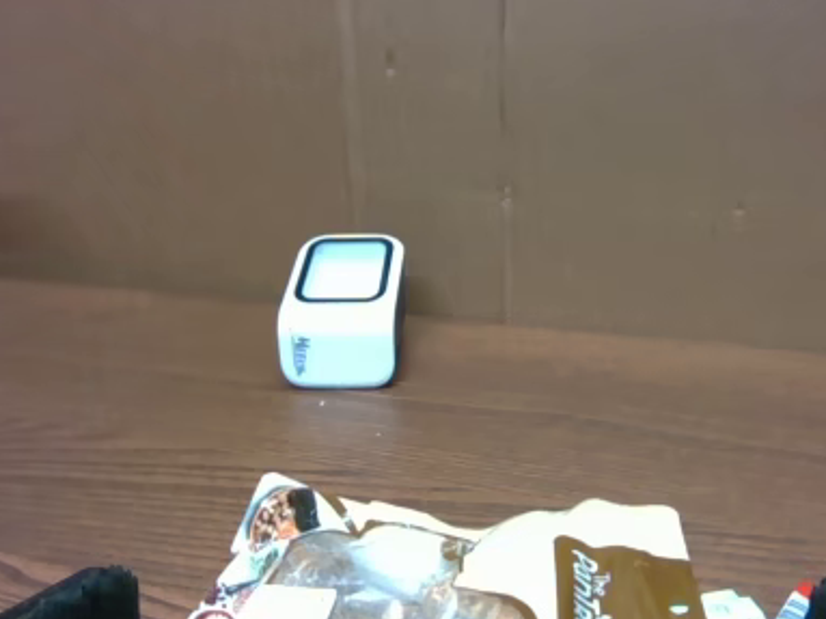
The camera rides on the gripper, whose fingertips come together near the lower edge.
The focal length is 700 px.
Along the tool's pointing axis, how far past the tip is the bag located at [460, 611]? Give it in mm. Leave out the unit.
160
